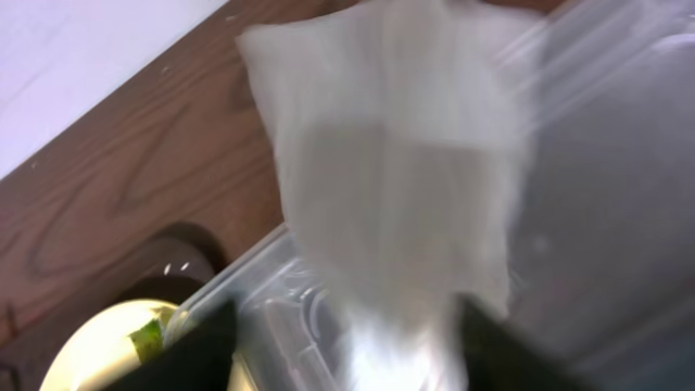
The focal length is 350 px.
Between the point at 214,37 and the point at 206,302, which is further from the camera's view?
the point at 214,37

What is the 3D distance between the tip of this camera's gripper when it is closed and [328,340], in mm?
134

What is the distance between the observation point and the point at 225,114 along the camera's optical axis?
0.28m

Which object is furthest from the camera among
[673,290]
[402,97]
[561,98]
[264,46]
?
[264,46]

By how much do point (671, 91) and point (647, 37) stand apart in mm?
33

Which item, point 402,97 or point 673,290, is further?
point 402,97

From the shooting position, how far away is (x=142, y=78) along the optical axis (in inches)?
12.50

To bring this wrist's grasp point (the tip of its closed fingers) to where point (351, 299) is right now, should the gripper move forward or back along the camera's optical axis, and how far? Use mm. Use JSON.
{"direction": "forward", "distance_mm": 124}

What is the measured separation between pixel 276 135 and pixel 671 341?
258 millimetres

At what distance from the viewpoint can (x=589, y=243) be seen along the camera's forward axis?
190 millimetres

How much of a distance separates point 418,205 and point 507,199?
52 millimetres

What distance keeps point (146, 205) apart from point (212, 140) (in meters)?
0.08

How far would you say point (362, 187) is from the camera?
0.766ft

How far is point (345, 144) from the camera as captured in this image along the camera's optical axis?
0.24m

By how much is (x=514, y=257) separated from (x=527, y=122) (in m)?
0.08

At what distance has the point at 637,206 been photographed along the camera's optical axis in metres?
0.19

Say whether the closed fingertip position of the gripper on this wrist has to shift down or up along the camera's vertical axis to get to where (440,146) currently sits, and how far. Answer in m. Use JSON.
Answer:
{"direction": "up", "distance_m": 0.065}

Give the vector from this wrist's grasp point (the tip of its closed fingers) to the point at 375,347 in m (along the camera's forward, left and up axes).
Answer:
(0.115, -0.019, -0.056)

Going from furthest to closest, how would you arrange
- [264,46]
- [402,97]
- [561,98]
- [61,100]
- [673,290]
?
[61,100], [264,46], [402,97], [561,98], [673,290]

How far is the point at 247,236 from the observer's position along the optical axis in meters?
0.25

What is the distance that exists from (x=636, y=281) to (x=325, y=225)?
175mm

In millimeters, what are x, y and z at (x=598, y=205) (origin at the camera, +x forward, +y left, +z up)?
(192, -140, -7)

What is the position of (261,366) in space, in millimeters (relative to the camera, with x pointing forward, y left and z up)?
(222, 53, -109)

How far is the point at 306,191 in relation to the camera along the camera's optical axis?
24.6 centimetres

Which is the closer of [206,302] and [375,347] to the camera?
[375,347]

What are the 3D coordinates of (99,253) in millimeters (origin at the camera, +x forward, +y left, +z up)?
(292, 205, -50)

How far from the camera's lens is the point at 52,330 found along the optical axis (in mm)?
283
